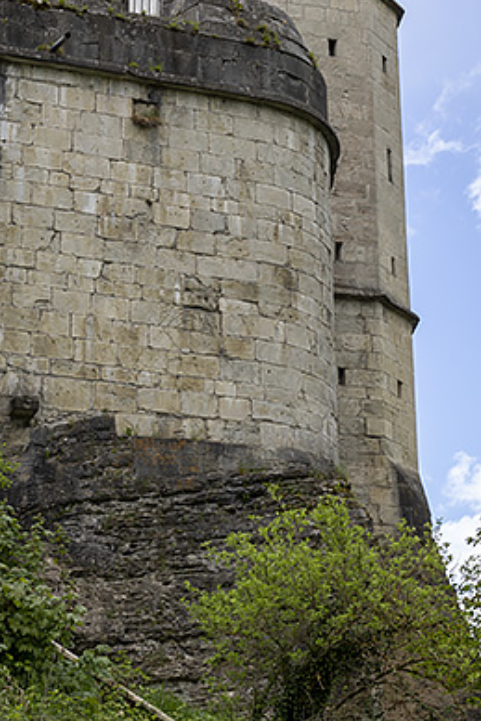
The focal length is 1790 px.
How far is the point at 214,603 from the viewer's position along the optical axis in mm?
15616

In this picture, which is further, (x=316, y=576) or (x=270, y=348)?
(x=270, y=348)

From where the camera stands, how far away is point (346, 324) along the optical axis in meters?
27.6

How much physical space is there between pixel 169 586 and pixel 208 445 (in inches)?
137

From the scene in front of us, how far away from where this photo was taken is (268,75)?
2389 cm

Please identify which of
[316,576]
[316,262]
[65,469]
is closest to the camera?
[316,576]

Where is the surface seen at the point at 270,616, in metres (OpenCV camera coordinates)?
(0.24, 2.11, 14.97)

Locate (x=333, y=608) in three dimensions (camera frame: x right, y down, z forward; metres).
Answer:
(0.76, 2.03, 14.86)

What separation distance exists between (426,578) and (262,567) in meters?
6.25

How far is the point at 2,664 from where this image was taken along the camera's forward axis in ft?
41.2

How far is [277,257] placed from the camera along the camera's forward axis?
2307cm

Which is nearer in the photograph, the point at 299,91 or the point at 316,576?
the point at 316,576

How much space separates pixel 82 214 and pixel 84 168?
0.66 meters

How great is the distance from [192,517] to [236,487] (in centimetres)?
84

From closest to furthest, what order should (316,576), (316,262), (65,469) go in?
(316,576)
(65,469)
(316,262)

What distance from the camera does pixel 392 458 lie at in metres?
26.9

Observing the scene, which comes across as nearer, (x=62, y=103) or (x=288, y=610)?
(x=288, y=610)

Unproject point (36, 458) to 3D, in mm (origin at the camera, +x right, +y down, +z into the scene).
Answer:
(-2258, 1077, 19752)

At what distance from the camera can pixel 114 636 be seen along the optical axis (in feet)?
56.9

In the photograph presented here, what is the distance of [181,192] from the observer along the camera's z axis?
74.9 feet

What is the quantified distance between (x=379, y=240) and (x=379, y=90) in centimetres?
285

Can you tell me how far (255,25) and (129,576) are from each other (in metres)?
9.28

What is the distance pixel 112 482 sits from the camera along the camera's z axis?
19209 mm
